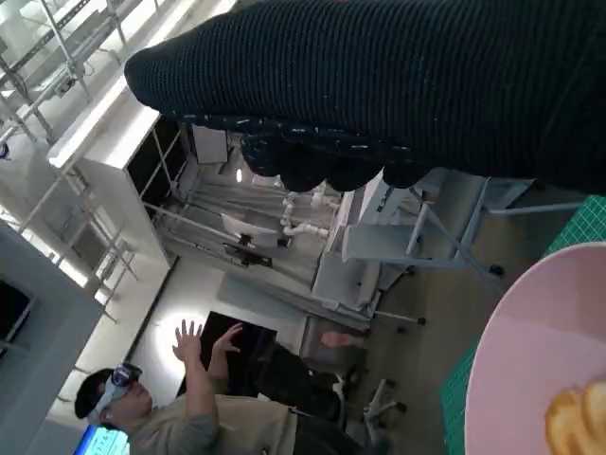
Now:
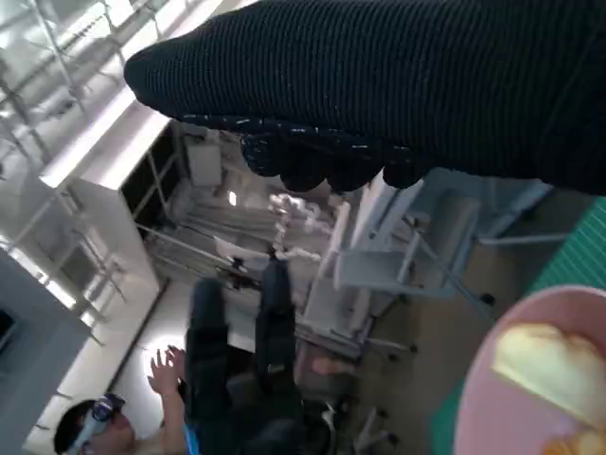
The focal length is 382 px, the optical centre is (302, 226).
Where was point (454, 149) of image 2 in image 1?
on the gripper
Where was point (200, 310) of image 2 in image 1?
moved
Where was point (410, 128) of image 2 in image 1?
on the gripper
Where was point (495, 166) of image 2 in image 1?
on the gripper
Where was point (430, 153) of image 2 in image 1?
on the gripper
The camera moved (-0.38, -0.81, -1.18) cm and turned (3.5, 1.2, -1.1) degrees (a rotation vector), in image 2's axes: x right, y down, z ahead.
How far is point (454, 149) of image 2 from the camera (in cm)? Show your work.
Same point in image 1: it moves with the camera, so can't triangulate
Depth ~ 7.6 cm
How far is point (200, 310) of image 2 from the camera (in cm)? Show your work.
Same point in image 1: it moved, so can't triangulate
Depth ~ 21.0 cm
